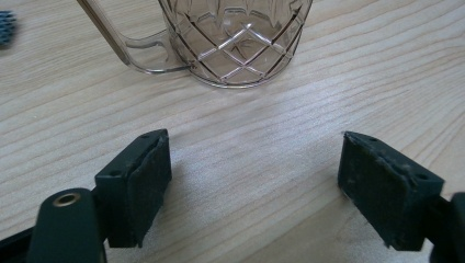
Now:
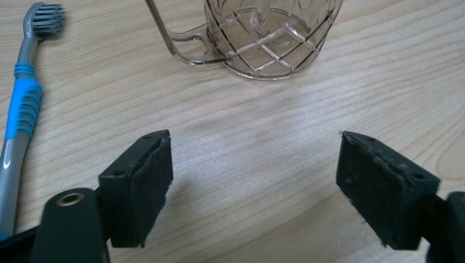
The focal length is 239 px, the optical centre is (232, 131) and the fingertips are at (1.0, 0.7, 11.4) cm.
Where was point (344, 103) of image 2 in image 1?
[322, 111]
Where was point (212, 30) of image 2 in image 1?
[171, 35]
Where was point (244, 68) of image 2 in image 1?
[209, 76]
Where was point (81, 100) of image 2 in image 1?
[27, 117]
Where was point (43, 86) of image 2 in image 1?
out of view
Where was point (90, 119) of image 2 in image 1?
[35, 139]
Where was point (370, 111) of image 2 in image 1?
[349, 119]
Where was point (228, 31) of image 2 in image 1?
[186, 36]
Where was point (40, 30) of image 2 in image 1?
out of view
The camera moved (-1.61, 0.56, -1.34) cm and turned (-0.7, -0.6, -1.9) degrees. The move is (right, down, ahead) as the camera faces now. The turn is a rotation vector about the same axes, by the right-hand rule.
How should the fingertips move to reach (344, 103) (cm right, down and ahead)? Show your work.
Match in image 1: (322, 111)
Lens distortion: small
Without the rotation = (322, 111) rotated by (0.7, 0.6, 1.9) degrees = (326, 111)
Parallax in x = 326 - 344 = -18 px
Pixels from centre = 326 - 232 = 94 px
Depth = (focal length · move right - pixels from centre · move ahead) / parallax = (239 · (-1.61) - 94 · (-1.34)) / (-18) = (-384.79 - (-125.96)) / (-18) = -258.83 / (-18) = 14.4 cm
Right of the camera = (x - centre x) · depth / focal length = (344 - 232) · 14.4 / 239 = 6.7 cm
Down from the camera = (y - centre y) · depth / focal length = (103 - 131) · 14.4 / 239 = -1.7 cm
Offset = (right, down, depth) - fingertips = (6.7, -1.7, 14.4) - (1.0, 0.7, 11.4) = (5.7, -2.4, 3.0) cm
If I closed now, would that point be between the fingertips? no
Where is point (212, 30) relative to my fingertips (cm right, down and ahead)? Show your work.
Match in image 1: (171, 35)
Lens distortion: small
Without the rotation = (171, 35) rotated by (0.7, 0.6, 1.9) degrees = (177, 30)
Parallax in x = 177 - 212 = -35 px
Pixels from centre = 177 - 232 = -55 px
Depth = (focal length · move right - pixels from centre · move ahead) / parallax = (239 · (-1.61) - (-55) · (-1.34)) / (-35) = (-384.79 - 73.7) / (-35) = -458.49 / (-35) = 13.1 cm
Right of the camera = (x - centre x) · depth / focal length = (212 - 232) · 13.1 / 239 = -1.1 cm
Down from the camera = (y - centre y) · depth / focal length = (30 - 131) · 13.1 / 239 = -5.5 cm
Offset = (right, down, depth) - fingertips = (-1.1, -5.5, 13.1) - (1.0, 0.7, 11.4) = (-2.1, -6.2, 1.7) cm
If I closed now, would that point be between the fingertips? no
